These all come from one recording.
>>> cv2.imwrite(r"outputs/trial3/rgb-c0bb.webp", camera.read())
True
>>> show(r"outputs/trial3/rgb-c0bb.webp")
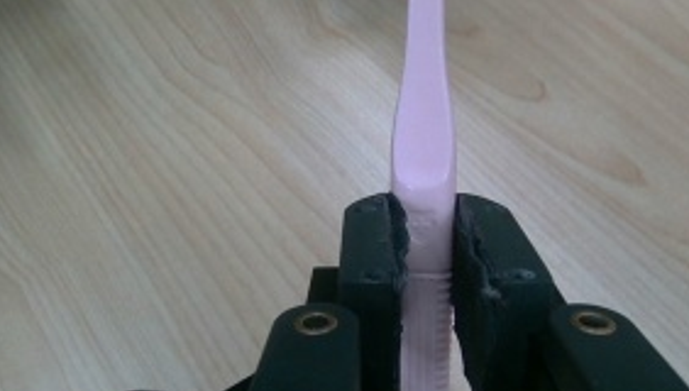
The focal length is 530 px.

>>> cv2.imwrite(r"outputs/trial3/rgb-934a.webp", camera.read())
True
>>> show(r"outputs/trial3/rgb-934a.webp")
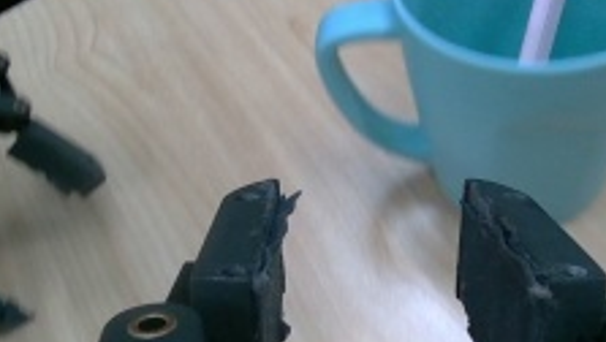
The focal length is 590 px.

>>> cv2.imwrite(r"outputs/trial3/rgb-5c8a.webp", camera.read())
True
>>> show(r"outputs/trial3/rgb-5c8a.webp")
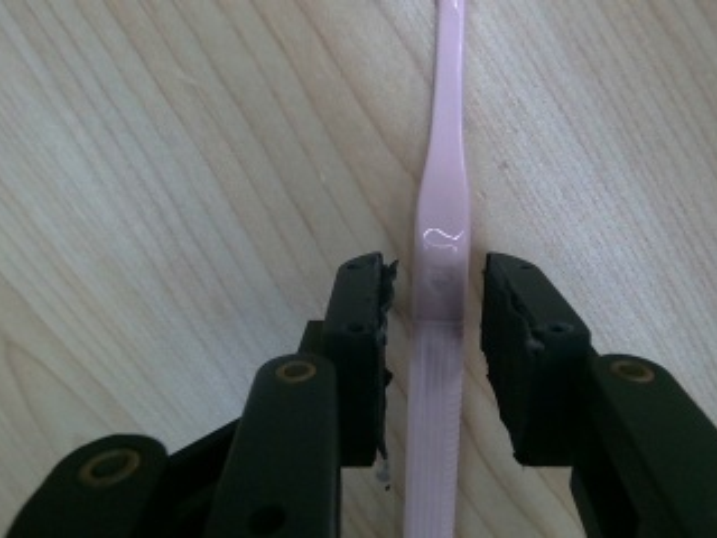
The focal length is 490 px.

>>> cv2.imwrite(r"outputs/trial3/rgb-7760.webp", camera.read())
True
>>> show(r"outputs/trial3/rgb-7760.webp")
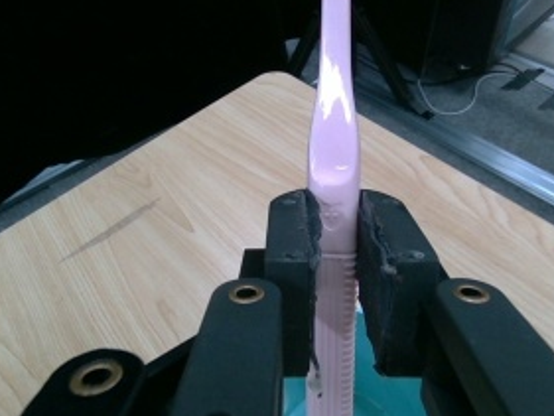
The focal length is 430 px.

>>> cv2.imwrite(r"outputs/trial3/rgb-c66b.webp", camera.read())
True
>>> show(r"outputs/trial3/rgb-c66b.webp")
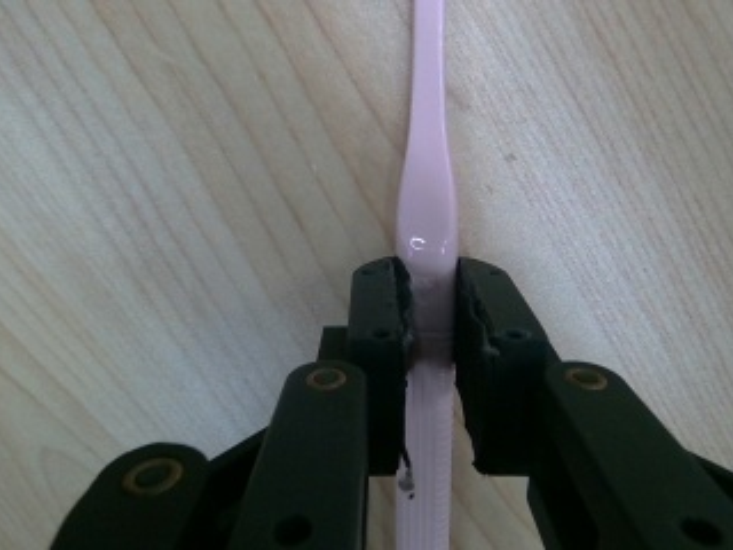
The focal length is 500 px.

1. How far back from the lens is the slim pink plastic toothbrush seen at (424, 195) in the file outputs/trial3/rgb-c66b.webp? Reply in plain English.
In camera coordinates, the slim pink plastic toothbrush seen at (424, 195) in the file outputs/trial3/rgb-c66b.webp has a depth of 0.092 m.
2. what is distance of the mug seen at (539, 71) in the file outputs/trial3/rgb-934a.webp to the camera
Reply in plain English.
The z-distance from the camera to the mug seen at (539, 71) in the file outputs/trial3/rgb-934a.webp is 0.157 m.
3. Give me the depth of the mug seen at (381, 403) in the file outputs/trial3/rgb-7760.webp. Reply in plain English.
The depth of the mug seen at (381, 403) in the file outputs/trial3/rgb-7760.webp is 0.248 m.
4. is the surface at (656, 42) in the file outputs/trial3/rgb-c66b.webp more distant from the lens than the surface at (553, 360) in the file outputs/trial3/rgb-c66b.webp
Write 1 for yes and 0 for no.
1
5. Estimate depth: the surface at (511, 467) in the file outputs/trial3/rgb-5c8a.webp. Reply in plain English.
The photo places the surface at (511, 467) in the file outputs/trial3/rgb-5c8a.webp at a depth of 0.121 m.
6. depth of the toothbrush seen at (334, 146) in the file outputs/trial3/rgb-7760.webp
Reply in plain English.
The estimated depth of the toothbrush seen at (334, 146) in the file outputs/trial3/rgb-7760.webp from the camera is 0.087 m.
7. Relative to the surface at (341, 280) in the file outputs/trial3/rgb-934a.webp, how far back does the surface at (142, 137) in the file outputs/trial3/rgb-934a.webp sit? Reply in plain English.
The camera's distance to the surface at (142, 137) in the file outputs/trial3/rgb-934a.webp is greater than its distance to the surface at (341, 280) in the file outputs/trial3/rgb-934a.webp by 0.079 m.
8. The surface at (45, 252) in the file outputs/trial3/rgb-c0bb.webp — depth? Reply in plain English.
Looking through the camera, the surface at (45, 252) in the file outputs/trial3/rgb-c0bb.webp is about 0.224 m away.
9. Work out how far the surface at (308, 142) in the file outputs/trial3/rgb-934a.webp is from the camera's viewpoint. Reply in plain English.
The surface at (308, 142) in the file outputs/trial3/rgb-934a.webp sits 0.290 m from the camera.
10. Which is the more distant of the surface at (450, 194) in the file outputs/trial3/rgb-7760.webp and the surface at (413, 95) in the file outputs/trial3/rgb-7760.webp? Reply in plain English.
Between the surface at (413, 95) in the file outputs/trial3/rgb-7760.webp and the surface at (450, 194) in the file outputs/trial3/rgb-7760.webp, the one that lies farther from the camera is the surface at (413, 95) in the file outputs/trial3/rgb-7760.webp.
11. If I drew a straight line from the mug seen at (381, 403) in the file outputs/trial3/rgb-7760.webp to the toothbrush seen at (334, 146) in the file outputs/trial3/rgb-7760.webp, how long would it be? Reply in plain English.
Measured point to point, the mug seen at (381, 403) in the file outputs/trial3/rgb-7760.webp and the toothbrush seen at (334, 146) in the file outputs/trial3/rgb-7760.webp are 0.211 m apart.
